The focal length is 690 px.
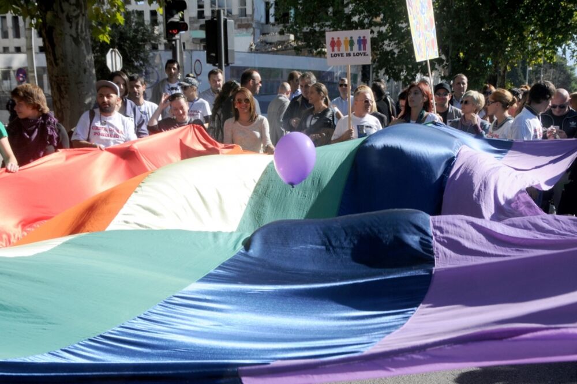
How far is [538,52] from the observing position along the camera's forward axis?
84.8 feet

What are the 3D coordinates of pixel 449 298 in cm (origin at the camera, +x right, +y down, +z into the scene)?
(73, 48, 313)

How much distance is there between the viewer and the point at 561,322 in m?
2.78

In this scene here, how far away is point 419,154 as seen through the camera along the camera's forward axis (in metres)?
4.87

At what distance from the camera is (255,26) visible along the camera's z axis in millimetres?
62656

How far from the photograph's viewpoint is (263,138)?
284 inches

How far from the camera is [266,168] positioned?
5.67 meters

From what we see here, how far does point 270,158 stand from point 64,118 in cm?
545

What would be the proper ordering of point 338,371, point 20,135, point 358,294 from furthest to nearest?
point 20,135
point 358,294
point 338,371

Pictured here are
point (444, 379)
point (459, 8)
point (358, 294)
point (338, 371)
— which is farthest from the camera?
point (459, 8)

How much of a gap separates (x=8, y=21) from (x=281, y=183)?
65.0 m

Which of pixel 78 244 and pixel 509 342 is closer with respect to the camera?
pixel 509 342

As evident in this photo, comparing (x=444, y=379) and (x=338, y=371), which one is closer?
(x=338, y=371)

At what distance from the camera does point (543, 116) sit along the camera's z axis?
8.52m

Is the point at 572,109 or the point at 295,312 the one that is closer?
the point at 295,312

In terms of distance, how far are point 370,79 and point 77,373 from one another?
2032 cm

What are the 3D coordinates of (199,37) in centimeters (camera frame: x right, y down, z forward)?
(-773, -1339, 6003)

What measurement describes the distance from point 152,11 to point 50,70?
6051cm

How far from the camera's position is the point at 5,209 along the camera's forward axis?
5.39 m

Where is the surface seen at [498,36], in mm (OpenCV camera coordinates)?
(6856, -5069, 22562)

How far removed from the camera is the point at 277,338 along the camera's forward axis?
2.83 metres

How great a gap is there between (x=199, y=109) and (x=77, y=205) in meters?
3.72

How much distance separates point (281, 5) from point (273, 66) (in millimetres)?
3208
